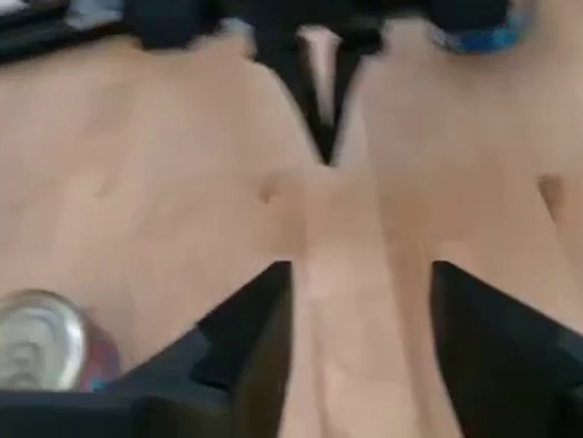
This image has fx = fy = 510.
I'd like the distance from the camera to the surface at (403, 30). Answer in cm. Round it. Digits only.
39
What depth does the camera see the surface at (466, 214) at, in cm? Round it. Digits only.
29
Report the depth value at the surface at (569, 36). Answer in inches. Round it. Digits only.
14
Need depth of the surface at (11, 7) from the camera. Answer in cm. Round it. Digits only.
55
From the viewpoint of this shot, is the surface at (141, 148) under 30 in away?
yes
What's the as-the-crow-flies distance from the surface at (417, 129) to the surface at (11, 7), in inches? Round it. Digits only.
19
